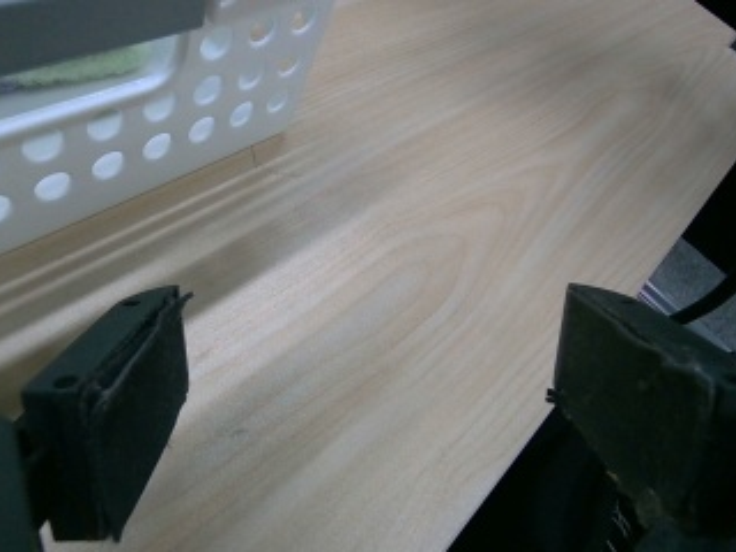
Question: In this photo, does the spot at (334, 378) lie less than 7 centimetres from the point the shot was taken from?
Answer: No.

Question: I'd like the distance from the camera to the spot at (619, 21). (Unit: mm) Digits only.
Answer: 358

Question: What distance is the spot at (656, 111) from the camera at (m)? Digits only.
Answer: 0.308

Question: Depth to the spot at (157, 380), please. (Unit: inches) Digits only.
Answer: 3.0

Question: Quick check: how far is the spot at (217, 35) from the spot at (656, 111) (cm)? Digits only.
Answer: 28.4

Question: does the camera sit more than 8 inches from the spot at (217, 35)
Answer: No.

